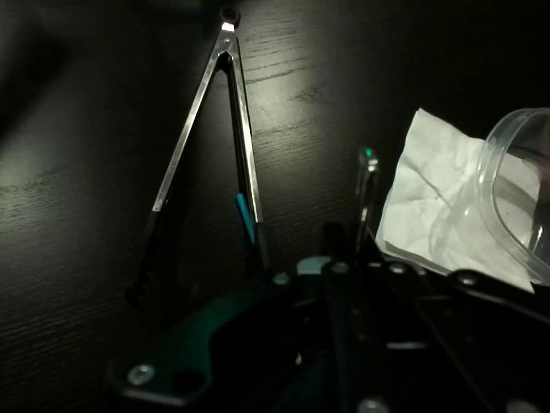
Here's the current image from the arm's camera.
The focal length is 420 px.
Determine the distance from the spot at (54, 398) to the spot at (517, 172).
A: 9.8 inches B: 4.8 inches C: 20.0 inches
C
depth of the spot at (58, 269)
A: 14.2 inches B: 29.5 inches C: 6.8 inches D: 3.3 inches
A
Report the depth value at the spot at (517, 172).
A: 18.7 inches B: 27.5 inches
A
the depth at the spot at (54, 398)?
A: 26.4 inches B: 13.2 inches
B
So how far away from us is the spot at (26, 182) in this picture?
A: 7.6 inches B: 3.9 inches C: 2.0 inches D: 14.7 inches
D
The spot at (62, 254) or the spot at (115, 40), which one's closer?
A: the spot at (115, 40) B: the spot at (62, 254)
B
